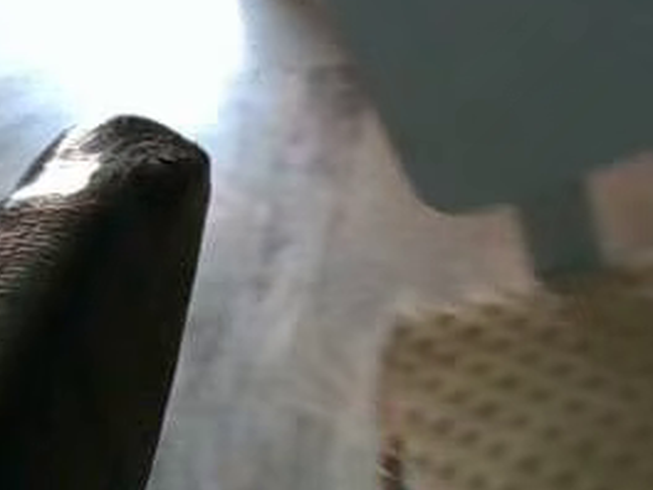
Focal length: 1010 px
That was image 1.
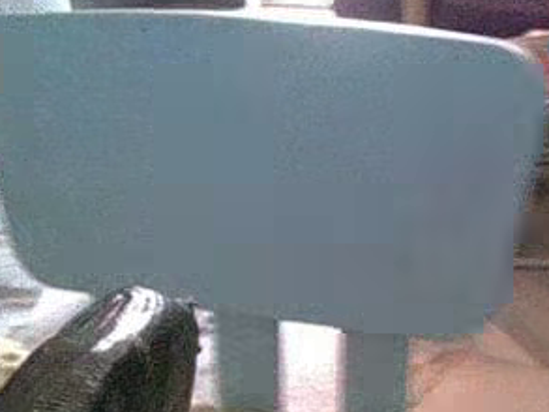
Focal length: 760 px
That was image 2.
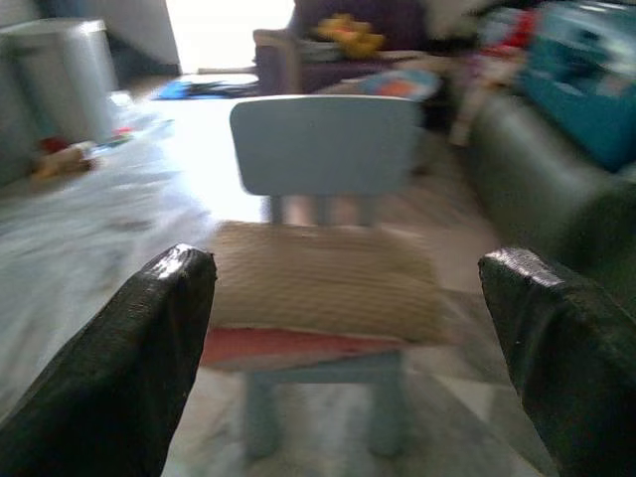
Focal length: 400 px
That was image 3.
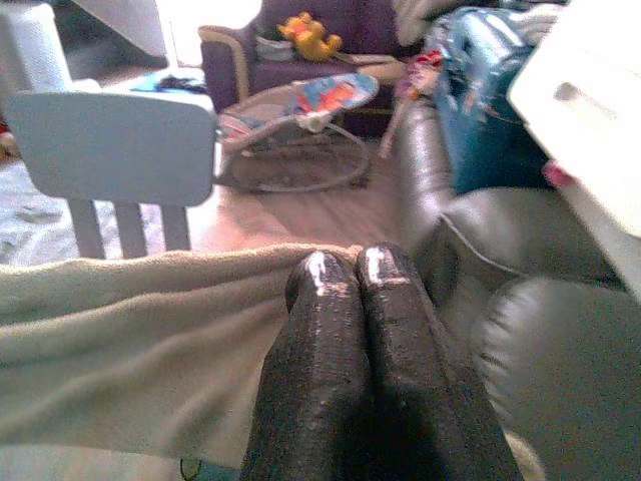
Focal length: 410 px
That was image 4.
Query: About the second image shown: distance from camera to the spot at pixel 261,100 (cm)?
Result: 46.7
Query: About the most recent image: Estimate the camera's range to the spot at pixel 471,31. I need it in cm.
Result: 89.2
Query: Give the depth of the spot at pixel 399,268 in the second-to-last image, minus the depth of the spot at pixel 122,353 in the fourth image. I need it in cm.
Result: 62.4
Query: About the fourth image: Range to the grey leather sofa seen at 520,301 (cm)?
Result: 42.7
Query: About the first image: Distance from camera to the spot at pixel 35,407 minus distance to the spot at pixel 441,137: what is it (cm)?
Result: -45.8
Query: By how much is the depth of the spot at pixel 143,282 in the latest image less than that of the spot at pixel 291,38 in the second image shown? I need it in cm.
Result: 34.5
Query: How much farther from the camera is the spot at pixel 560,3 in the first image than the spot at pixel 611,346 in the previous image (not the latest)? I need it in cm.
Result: 43.3
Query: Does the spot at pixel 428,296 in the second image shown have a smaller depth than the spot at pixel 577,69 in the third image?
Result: yep
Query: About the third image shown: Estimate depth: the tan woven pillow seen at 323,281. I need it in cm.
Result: 68.2
